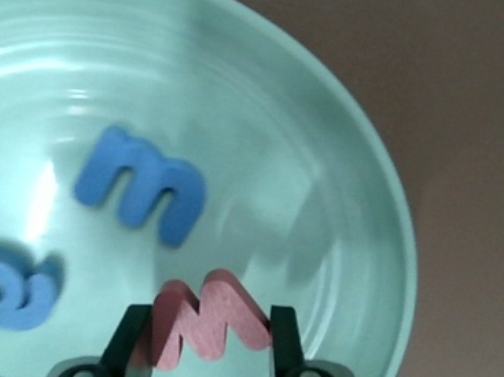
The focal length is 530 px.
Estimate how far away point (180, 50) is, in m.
0.147
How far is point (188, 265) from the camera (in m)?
0.173
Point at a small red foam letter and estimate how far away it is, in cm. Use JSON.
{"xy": [191, 320], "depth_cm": 14.7}
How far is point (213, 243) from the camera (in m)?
0.171
